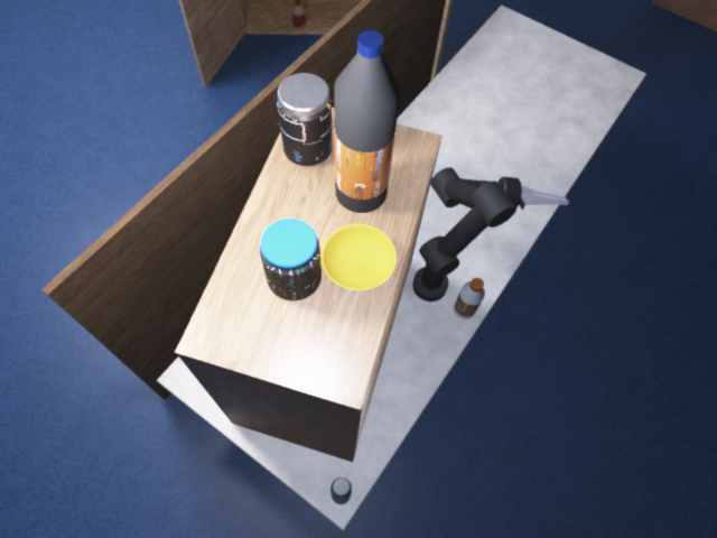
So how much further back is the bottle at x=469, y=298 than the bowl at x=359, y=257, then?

approximately 0.39 metres

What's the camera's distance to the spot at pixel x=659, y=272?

approximately 2.18 metres

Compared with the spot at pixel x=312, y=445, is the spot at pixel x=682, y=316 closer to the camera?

no

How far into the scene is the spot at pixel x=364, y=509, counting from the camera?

approximately 1.75 metres

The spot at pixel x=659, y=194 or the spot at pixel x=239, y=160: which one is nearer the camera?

the spot at pixel x=239, y=160

